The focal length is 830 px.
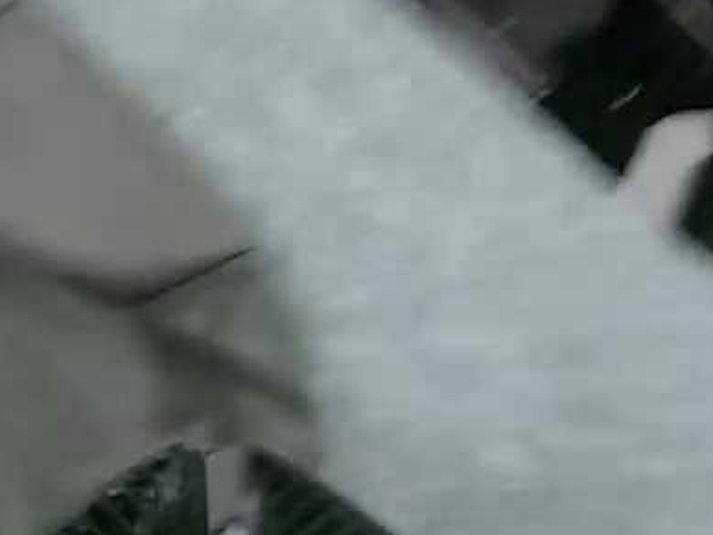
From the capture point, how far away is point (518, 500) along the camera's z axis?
259 mm

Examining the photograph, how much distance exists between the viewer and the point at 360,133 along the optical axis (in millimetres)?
261

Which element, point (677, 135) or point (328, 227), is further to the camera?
point (677, 135)

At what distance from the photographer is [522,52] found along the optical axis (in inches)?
40.98

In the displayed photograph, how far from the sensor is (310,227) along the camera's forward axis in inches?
9.80

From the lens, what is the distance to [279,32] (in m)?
0.257

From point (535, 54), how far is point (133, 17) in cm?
86.8

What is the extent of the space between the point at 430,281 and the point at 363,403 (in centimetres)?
4.3

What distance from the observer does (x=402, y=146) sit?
0.873 ft

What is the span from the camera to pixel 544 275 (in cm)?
27.6

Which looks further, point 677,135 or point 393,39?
point 677,135

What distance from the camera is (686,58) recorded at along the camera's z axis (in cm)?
105.1

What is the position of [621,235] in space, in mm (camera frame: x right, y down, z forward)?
(86, -10, 290)

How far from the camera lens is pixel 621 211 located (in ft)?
0.960

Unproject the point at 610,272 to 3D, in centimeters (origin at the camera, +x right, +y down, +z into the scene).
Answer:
(8.2, 0.2, 28.6)

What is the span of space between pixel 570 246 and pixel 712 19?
908 mm

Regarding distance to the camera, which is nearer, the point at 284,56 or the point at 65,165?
the point at 65,165

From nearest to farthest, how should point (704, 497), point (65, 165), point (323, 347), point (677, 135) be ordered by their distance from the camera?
1. point (65, 165)
2. point (323, 347)
3. point (704, 497)
4. point (677, 135)

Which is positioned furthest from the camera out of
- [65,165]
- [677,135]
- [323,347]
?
[677,135]

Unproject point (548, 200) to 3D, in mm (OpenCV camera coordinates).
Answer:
(61, -21, 282)
